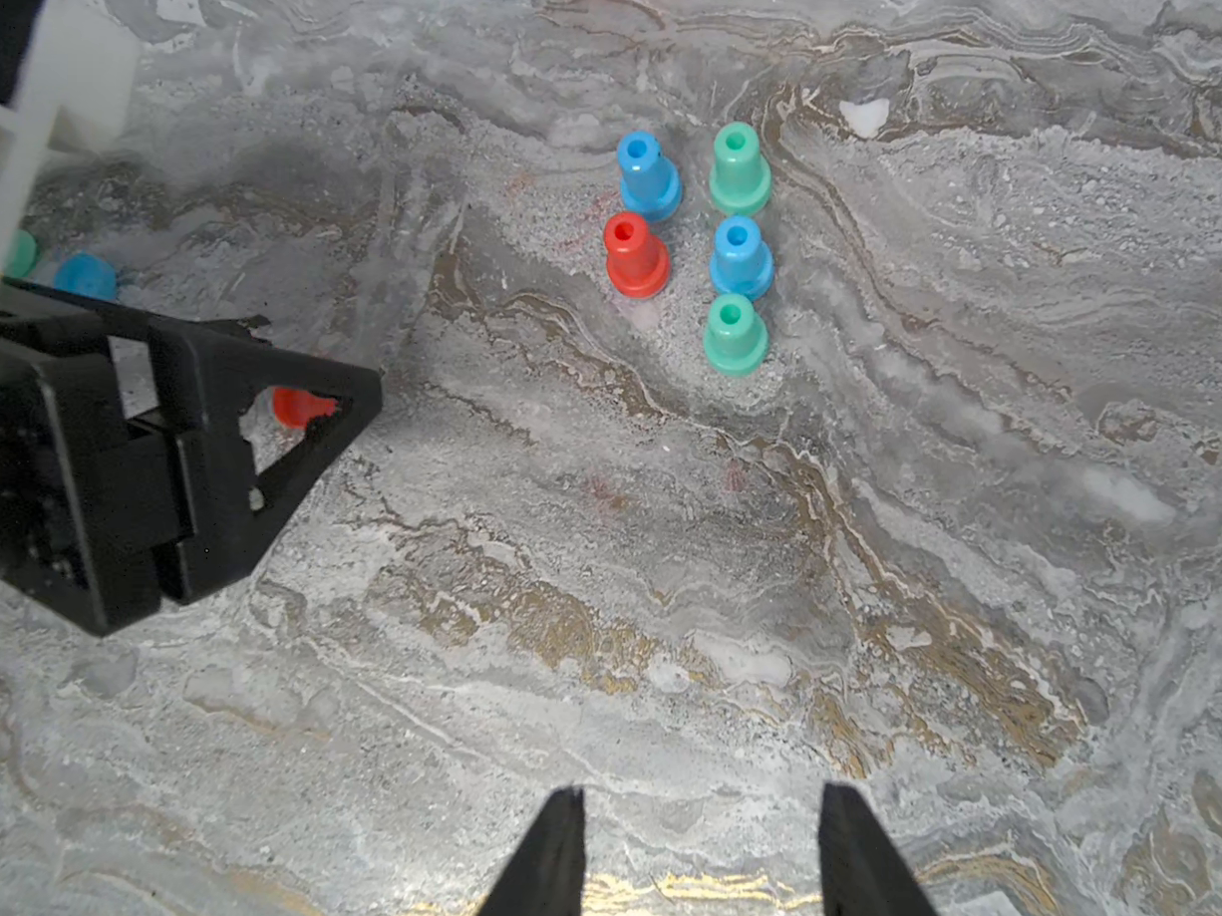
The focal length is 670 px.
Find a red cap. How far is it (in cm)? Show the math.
Pixel: (634, 250)
Edge pixels: (633, 214), (642, 298)
Apparent size = √((642 − 633)² + (298 − 214)²) = 84 px
True size ≈ 3.2 cm
Distance from the camera = focal length × true size / apparent size = 670 × 3.2 / 84 = 25.5 cm
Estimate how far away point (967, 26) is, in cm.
29.5
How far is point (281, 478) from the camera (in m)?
0.217
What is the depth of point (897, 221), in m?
0.282
